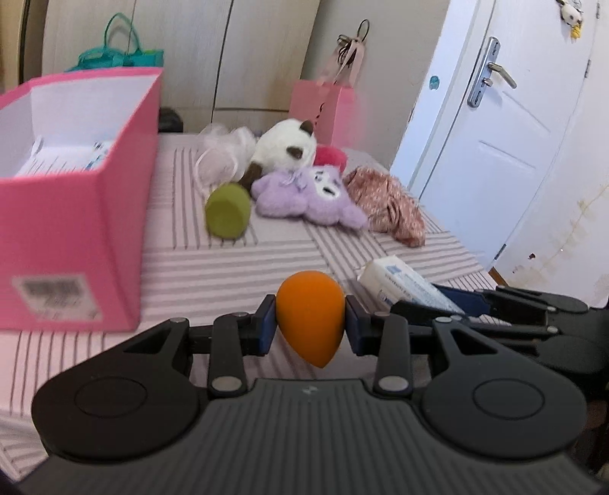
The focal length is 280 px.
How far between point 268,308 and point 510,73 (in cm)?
93.0

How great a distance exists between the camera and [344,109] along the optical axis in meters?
0.75

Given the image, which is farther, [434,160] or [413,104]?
[434,160]

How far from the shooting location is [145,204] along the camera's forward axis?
0.745 feet

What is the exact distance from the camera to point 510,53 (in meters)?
0.53

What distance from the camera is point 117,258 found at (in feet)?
0.38

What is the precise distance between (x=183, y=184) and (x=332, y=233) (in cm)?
16.9

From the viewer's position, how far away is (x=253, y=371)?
154 mm

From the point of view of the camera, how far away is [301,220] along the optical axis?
290 mm

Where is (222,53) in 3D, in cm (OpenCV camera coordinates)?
(-31.7, -67.2, 85.7)

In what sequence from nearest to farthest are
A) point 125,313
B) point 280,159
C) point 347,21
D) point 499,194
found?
point 125,313 → point 280,159 → point 347,21 → point 499,194

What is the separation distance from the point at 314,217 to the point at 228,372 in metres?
0.22

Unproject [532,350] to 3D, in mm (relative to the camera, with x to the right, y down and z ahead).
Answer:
(109, 55, 97)

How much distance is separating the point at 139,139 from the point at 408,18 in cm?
73.9

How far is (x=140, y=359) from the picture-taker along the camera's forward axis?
62mm

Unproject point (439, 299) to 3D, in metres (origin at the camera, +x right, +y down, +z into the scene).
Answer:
(0.095, 0.046, 0.186)

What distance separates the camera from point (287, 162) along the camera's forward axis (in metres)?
0.31

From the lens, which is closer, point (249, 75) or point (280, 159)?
point (280, 159)

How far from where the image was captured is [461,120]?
65.2 centimetres

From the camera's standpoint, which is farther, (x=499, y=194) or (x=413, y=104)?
(x=499, y=194)

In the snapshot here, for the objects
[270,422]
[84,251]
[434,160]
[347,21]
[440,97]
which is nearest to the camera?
[270,422]

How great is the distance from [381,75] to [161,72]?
2.032 ft

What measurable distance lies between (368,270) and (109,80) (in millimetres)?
365
